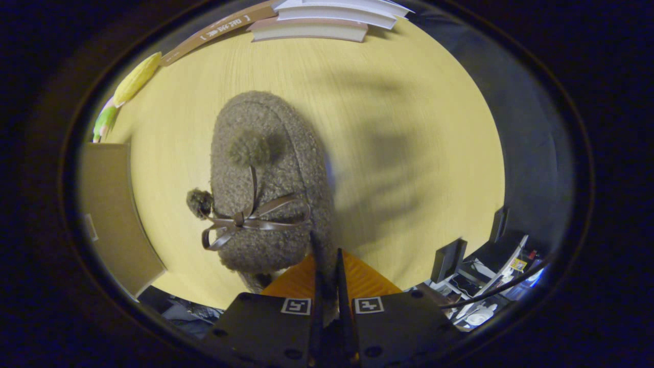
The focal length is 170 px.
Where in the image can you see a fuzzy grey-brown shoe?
[265, 168]

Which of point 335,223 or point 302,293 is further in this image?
point 335,223

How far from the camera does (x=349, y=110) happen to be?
0.154 metres

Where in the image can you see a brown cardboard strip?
(219, 28)

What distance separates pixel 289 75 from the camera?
0.140 meters

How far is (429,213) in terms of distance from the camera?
0.183 metres

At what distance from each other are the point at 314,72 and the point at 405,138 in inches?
5.31

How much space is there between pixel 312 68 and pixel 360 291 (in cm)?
23.9

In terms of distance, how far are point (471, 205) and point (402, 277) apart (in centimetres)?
16.7

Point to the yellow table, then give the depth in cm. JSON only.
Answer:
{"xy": [409, 102], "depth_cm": 16.0}

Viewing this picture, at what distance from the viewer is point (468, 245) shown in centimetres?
21.2

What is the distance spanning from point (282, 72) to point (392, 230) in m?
0.245

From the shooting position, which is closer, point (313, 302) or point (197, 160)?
point (313, 302)

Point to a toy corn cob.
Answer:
(135, 79)

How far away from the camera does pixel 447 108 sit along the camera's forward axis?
0.545 ft

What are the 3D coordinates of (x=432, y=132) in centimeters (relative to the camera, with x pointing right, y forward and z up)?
(12.6, 16.8, 8.2)

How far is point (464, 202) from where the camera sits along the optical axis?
0.191m

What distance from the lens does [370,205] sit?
0.562ft

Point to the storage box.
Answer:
[110,214]

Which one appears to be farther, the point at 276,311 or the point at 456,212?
the point at 456,212

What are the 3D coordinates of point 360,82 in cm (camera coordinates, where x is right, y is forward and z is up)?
(3.4, 15.0, 14.2)

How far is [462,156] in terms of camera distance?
179mm
